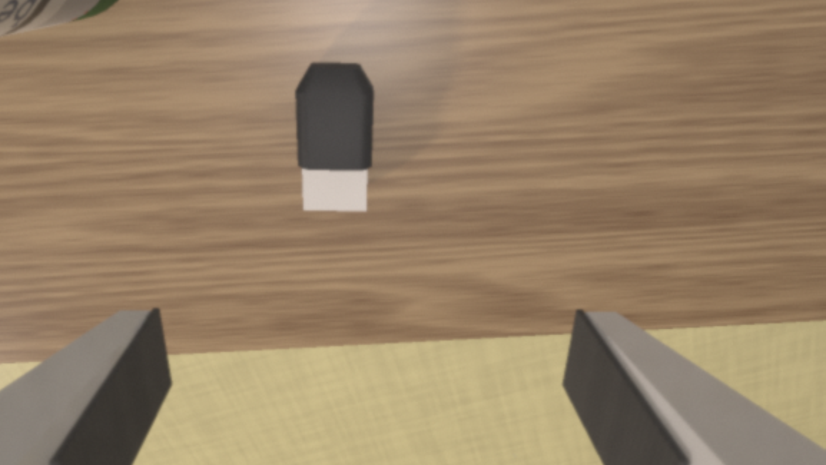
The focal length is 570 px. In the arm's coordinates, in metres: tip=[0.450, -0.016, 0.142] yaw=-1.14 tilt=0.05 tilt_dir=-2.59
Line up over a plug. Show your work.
Plug: at (334, 135)
Going straight down, the gripper lands at: (364, 200)
Error right in the picture ≈ -0.009 m
Error up in the picture ≈ 0.025 m
Picture right, in the arm's axes = (cos(yaw), sin(yaw)) = (cos(-1.14), sin(-1.14)) = (0.418, -0.909)
Picture up, in the arm's axes = (-sin(yaw), cos(yaw)) = (0.909, 0.418)
Move = error right × picture right + error up × picture up = -0.009 × (0.418, -0.909) + 0.025 × (0.909, 0.418) = (0.019, 0.019) m
Target = tip + move = (0.450, -0.016) + (0.019, 0.019) = (0.469, 0.003) m
Length of the move = √(0.019² + 0.019²) = 0.027 m
Lined up before moving (within 0.02 m)? 0.027 ≥ 0.02, so no
